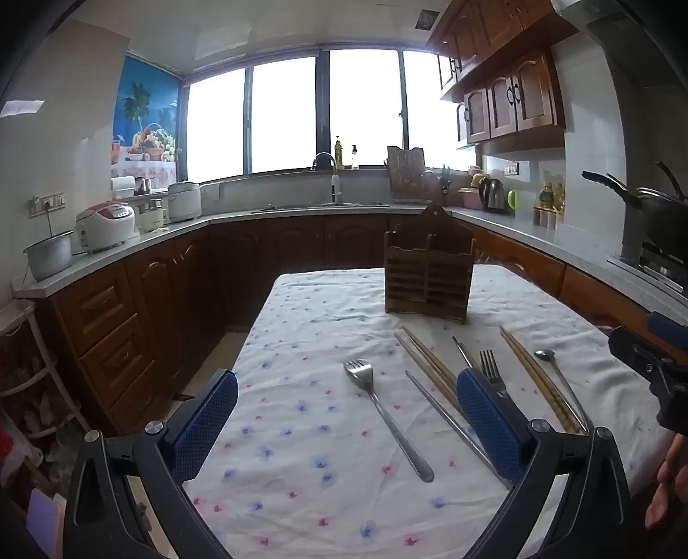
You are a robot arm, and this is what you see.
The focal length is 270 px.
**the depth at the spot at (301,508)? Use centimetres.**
approx. 15.8 centimetres

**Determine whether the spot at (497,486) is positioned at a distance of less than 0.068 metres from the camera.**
no

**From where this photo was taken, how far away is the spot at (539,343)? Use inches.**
approx. 14.2 inches

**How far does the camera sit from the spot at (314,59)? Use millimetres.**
approx. 1564 millimetres

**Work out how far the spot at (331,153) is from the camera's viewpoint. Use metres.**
approx. 1.843 metres

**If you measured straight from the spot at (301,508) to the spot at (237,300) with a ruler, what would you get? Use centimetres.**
approx. 166.8 centimetres

